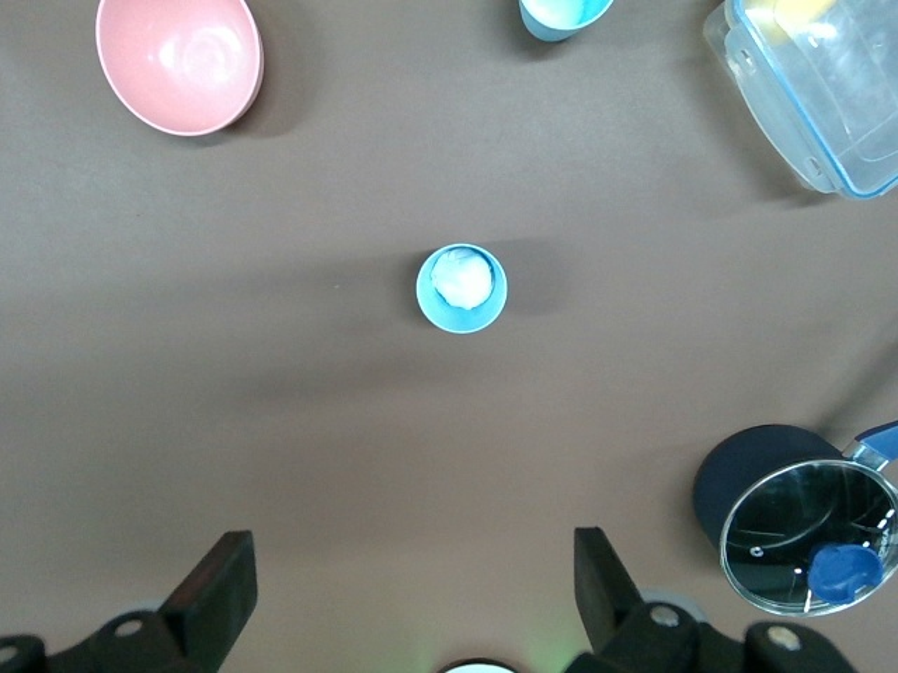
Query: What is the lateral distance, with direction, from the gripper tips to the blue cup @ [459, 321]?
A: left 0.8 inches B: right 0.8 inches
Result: B
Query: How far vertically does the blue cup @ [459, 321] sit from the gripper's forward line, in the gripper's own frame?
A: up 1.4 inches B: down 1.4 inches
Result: A
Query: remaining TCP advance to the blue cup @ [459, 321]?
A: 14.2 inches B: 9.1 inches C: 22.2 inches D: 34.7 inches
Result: A
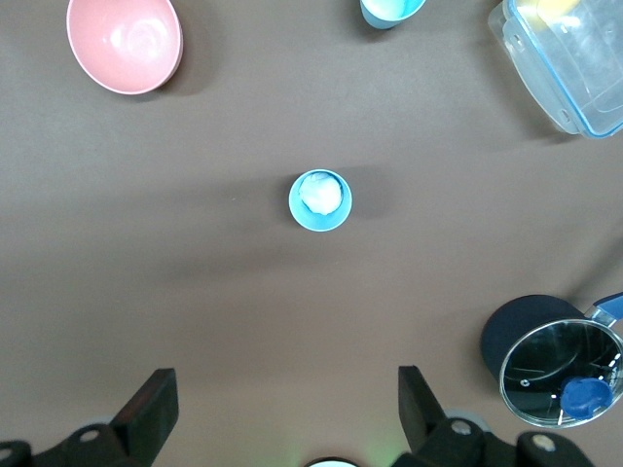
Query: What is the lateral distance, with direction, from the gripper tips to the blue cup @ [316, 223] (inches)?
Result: Right 0.7 inches.
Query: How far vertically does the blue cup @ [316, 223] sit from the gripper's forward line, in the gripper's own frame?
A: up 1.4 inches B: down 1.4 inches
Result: A
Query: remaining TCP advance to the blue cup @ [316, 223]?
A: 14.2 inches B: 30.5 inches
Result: A
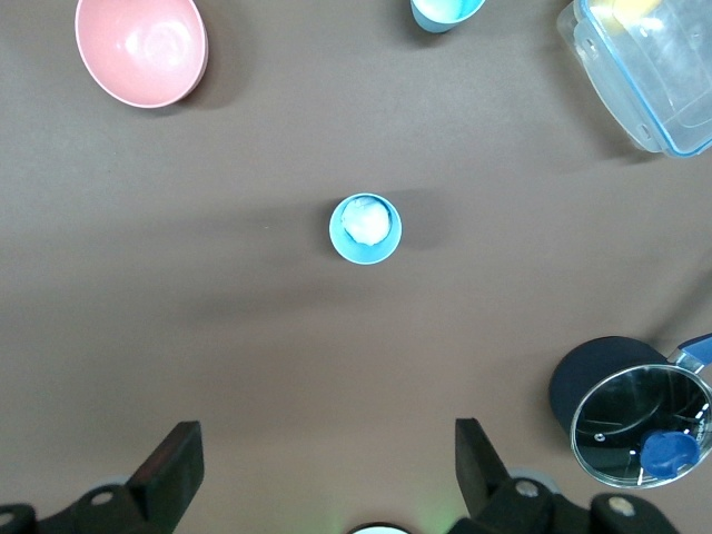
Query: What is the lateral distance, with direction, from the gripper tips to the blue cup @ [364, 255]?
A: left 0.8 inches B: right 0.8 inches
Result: B
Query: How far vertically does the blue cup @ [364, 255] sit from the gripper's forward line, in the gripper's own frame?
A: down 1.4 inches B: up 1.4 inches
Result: B
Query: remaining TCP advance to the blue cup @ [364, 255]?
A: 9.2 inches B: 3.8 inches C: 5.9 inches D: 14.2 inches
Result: D
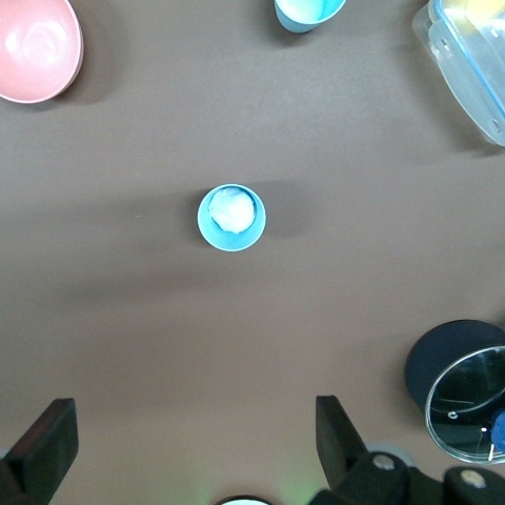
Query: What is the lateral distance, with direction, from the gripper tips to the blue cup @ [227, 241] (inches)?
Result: Right 0.7 inches.
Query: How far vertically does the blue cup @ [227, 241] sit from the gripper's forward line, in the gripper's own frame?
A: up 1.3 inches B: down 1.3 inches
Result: A
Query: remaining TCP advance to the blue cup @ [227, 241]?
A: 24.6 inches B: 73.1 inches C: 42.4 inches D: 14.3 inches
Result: D
